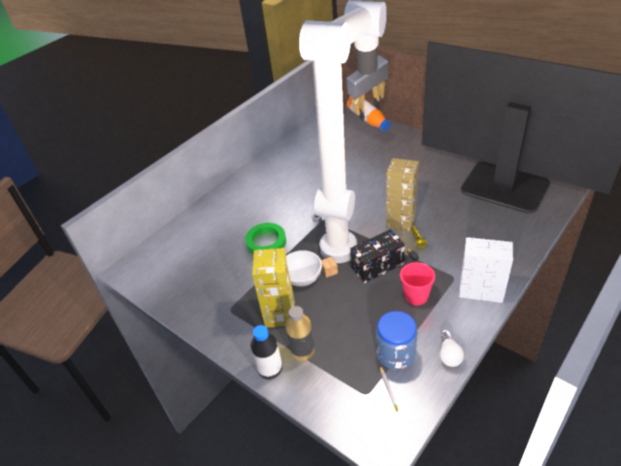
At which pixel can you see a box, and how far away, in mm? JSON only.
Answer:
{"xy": [273, 285], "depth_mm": 1208}

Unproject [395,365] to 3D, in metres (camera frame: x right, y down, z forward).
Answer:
(0.184, 0.287, 1.181)

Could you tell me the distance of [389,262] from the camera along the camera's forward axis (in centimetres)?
138.3

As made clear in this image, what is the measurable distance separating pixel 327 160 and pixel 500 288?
501mm

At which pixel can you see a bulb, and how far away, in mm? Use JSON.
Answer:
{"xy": [450, 349], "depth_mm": 1165}

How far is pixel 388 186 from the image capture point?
4.669 ft

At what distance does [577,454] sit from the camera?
1.920 meters

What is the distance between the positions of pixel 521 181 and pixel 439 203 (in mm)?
257

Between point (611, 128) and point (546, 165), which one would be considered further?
point (546, 165)

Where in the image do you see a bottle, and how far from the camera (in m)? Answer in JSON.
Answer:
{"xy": [300, 334], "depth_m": 1.169}

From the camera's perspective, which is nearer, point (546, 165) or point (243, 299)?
point (243, 299)

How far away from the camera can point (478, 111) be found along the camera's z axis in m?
1.484

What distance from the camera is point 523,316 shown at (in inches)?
81.97

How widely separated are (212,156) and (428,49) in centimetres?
70.2

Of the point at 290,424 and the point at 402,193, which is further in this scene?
the point at 290,424

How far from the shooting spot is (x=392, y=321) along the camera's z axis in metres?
1.164

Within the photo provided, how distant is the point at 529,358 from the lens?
2206mm

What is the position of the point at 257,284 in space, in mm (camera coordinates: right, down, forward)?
(-117, 115, 1205)

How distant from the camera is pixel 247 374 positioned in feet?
4.021

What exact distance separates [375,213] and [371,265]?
0.263m
